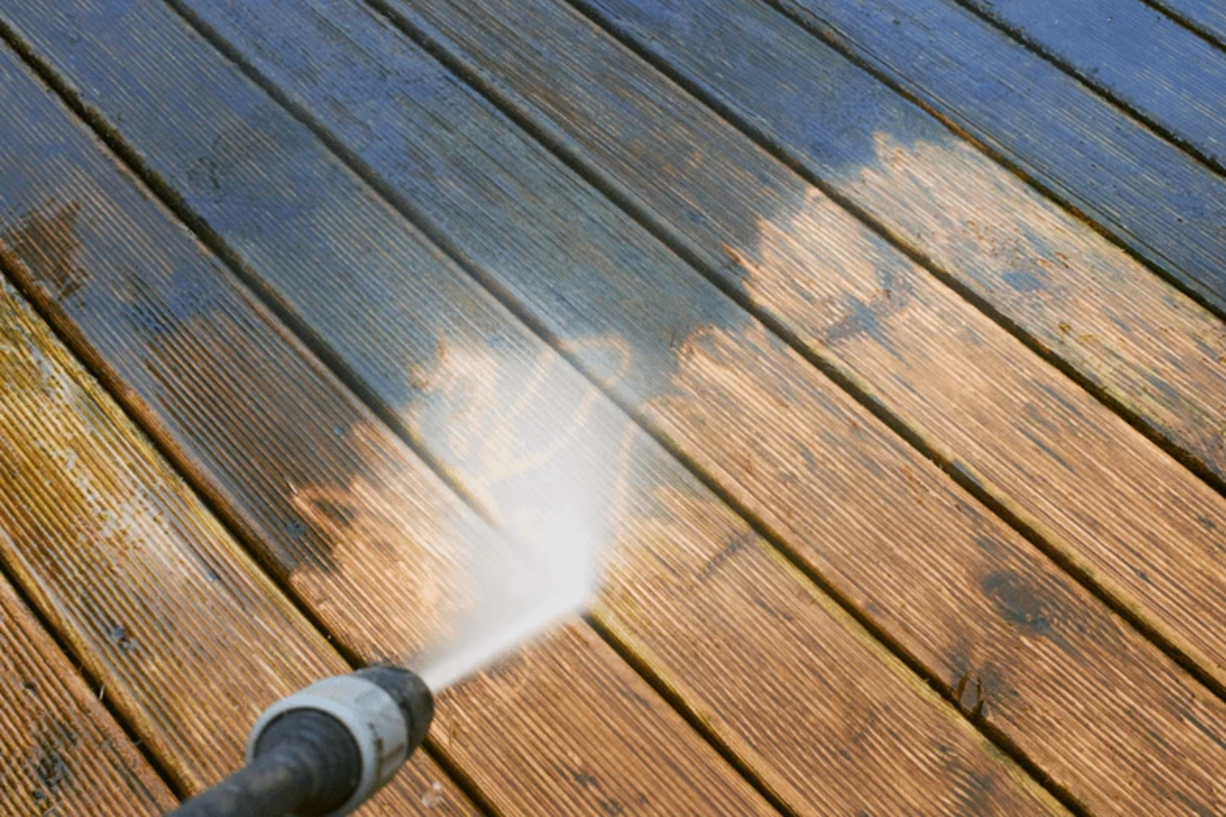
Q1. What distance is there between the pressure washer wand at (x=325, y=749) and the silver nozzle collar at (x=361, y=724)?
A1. Around 2.4 cm

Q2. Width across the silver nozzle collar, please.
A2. Around 5.1 cm

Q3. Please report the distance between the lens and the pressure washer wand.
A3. Around 34.7 cm

